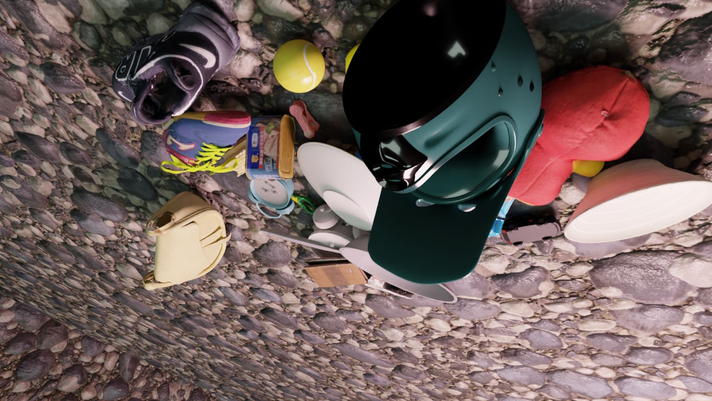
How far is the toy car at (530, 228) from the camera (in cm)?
78.5
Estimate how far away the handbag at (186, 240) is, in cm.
103.1
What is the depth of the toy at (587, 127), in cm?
60.2
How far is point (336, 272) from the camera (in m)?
0.957
